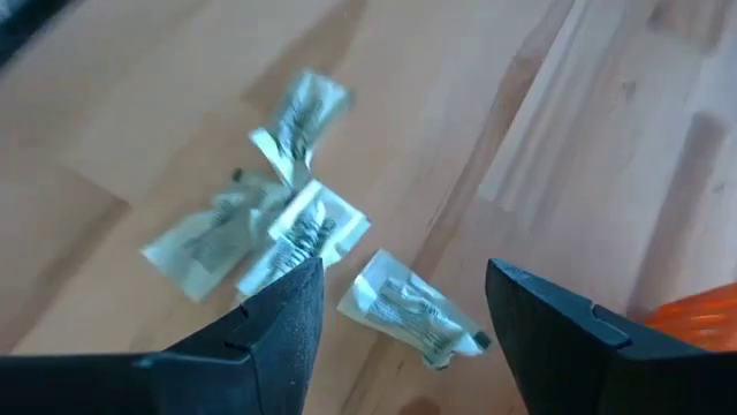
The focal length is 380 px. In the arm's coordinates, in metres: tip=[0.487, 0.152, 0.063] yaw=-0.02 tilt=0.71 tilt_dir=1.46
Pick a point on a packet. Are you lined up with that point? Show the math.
Packet: pixel (389, 301)
Going straight down, the gripper lands at: (386, 296)
Offset right in the picture ≈ 0.001 m
Offset up in the picture ≈ -0.002 m
Picture right, in the arm's axes = (cos(yaw), sin(yaw)) = (cos(-0.02), sin(-0.02)) = (1.000, -0.020)
Picture up, in the arm's axes = (-sin(yaw), cos(yaw)) = (0.020, 1.000)
Move = offset right × picture right + offset up × picture up = 0.001 × (1.000, -0.020) + (-0.002) × (0.020, 1.000) = (0.001, -0.002) m
Goal = tip + move = (0.487, 0.152) + (0.001, -0.002) = (0.488, 0.150) m
Distance to move = √(0.001² + (-0.002)²) = 0.002 m
Lined up (within 0.02 m)? 0.002 < 0.02, so yes
